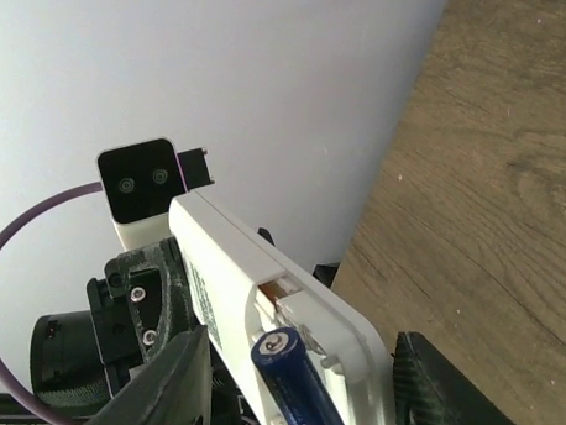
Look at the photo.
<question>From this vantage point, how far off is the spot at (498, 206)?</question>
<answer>Approximately 44.0cm</answer>
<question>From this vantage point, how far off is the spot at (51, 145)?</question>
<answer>Approximately 59.1cm</answer>
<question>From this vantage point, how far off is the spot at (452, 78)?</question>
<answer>Approximately 52.9cm</answer>
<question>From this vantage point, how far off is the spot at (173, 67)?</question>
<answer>Approximately 58.4cm</answer>
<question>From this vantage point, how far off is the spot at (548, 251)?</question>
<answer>Approximately 38.5cm</answer>
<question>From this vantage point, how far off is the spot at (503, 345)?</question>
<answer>Approximately 41.2cm</answer>
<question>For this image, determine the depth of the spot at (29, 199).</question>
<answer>Approximately 61.5cm</answer>
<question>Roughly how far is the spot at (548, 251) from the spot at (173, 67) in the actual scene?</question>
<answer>Approximately 45.4cm</answer>
